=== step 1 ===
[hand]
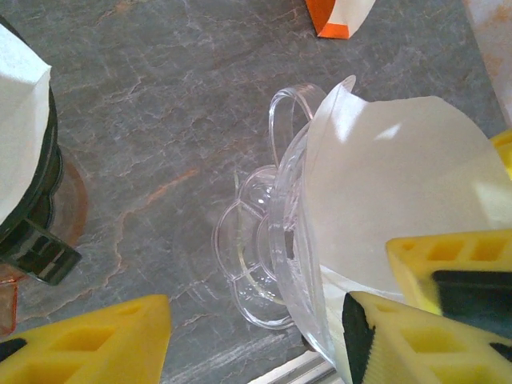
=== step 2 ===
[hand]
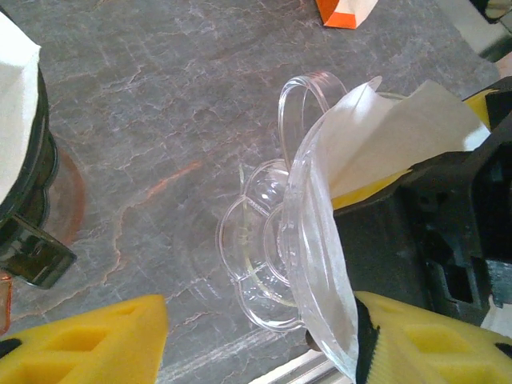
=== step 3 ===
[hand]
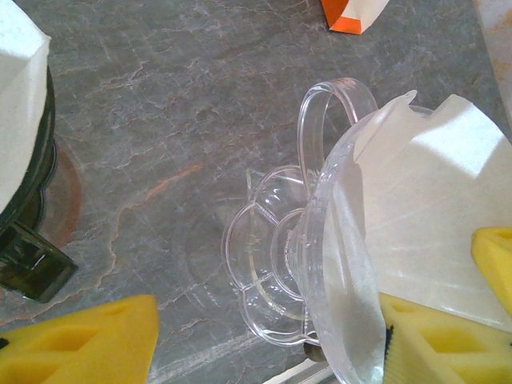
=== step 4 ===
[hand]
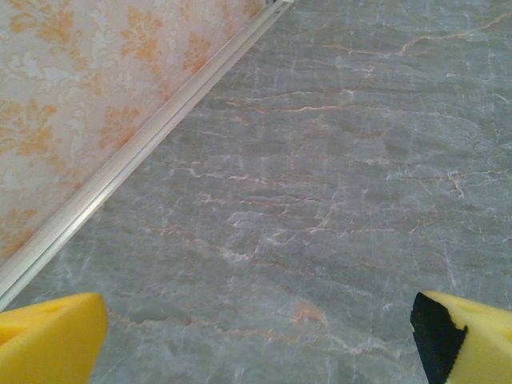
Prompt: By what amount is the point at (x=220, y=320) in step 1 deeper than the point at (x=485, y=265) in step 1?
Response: 18.6 centimetres

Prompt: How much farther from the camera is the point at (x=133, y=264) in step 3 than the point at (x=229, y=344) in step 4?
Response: 5.8 centimetres

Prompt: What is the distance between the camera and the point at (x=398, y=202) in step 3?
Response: 13.0 centimetres

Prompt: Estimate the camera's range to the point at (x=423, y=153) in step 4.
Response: 23.6 centimetres

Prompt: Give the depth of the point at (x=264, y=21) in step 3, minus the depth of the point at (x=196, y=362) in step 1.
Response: 7.0 centimetres

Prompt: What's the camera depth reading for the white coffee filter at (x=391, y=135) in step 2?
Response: 11.9 centimetres

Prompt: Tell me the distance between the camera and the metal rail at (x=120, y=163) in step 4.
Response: 26.4 centimetres

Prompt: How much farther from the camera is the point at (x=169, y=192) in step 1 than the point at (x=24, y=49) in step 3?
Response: 20.1 centimetres

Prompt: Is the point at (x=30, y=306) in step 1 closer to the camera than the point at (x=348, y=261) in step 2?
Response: No

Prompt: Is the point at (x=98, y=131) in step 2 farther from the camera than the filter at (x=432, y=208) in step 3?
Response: Yes

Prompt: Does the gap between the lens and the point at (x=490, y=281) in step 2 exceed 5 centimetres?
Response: Yes

